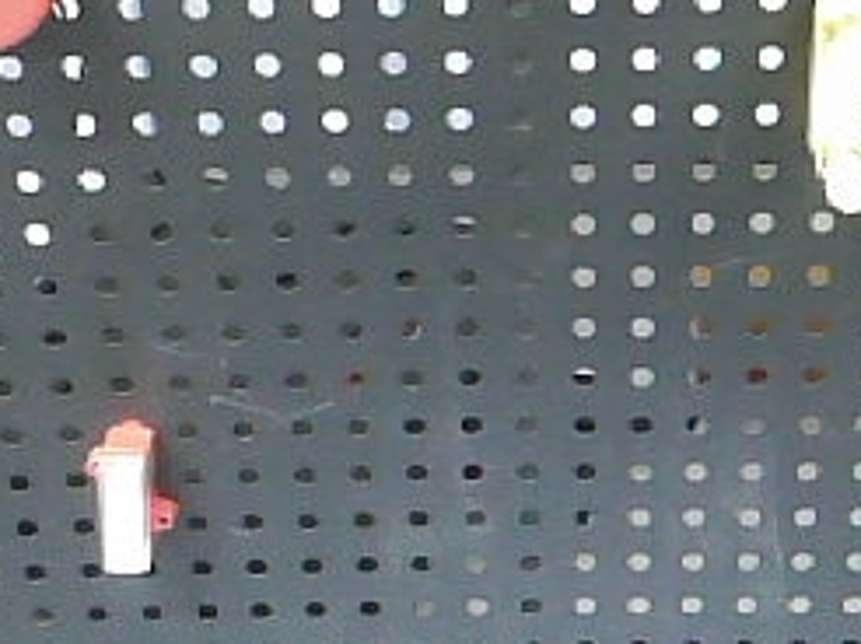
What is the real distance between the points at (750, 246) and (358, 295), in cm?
10.6
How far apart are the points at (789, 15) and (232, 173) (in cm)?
14.8
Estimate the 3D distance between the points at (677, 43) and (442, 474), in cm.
14.4
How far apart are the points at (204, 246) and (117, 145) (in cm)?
3.6
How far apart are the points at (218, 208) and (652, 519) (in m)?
0.153
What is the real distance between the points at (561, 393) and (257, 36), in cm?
13.0
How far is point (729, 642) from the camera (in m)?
0.514
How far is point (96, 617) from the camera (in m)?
0.508
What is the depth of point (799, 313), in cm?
46.7
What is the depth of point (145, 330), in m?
0.464
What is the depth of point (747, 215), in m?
0.455
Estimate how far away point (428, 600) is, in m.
0.506
